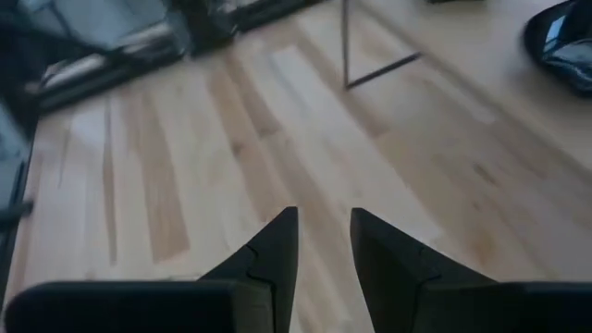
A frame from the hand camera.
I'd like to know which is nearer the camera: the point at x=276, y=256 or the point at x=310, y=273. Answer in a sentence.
The point at x=276, y=256 is closer.

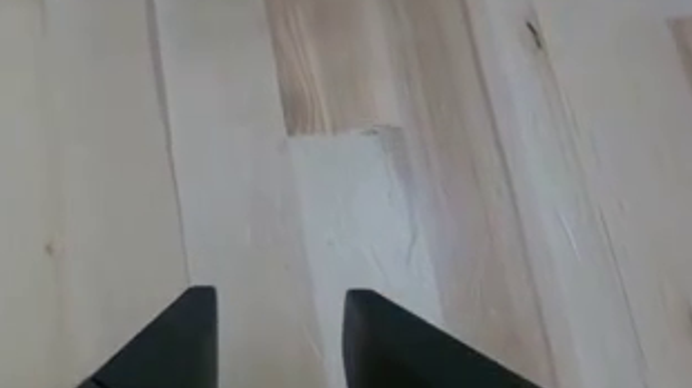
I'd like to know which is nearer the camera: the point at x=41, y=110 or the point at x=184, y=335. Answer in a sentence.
The point at x=184, y=335 is closer.

